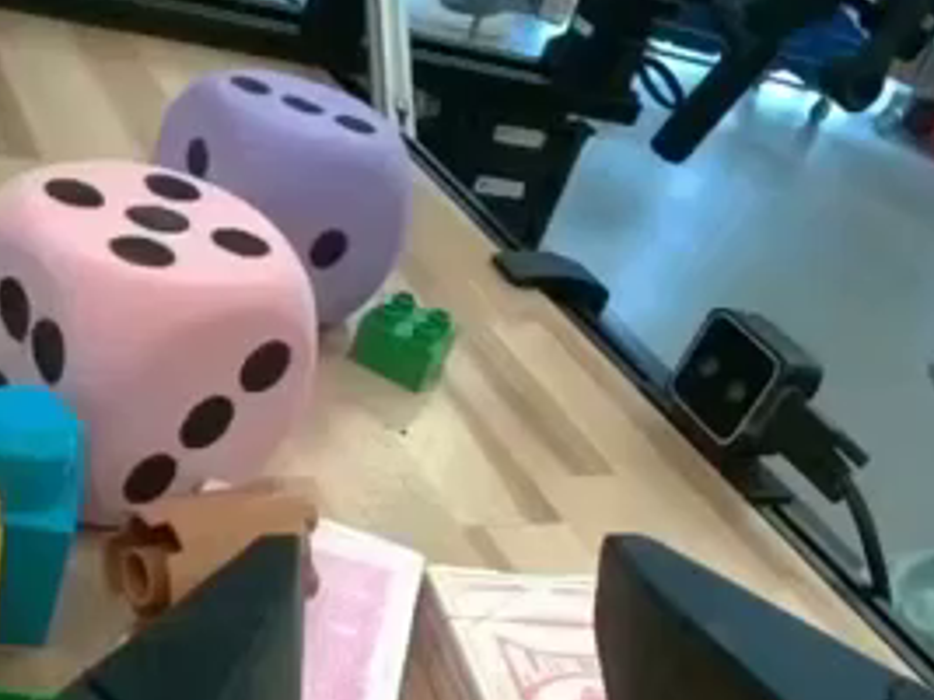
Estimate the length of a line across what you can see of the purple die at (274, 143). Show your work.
Physical span ≈ 9.9 cm
Opposite edges: (208, 77), (394, 263)
Span in pixels = √((394 − 208)² + (263 − 77)²) = 263 px
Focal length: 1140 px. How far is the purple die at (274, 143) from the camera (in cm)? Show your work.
Distance from the camera = focal length × physical span / span in pixels = 1140 × 9.9 / 263 = 42.9 cm
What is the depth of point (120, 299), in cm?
27.8
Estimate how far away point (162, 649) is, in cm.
7.9
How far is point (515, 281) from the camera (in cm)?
56.7
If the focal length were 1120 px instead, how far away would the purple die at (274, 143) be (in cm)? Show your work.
Distance from the camera = focal length × physical span / span in pixels = 1120 × 9.9 / 263 = 42.2 cm
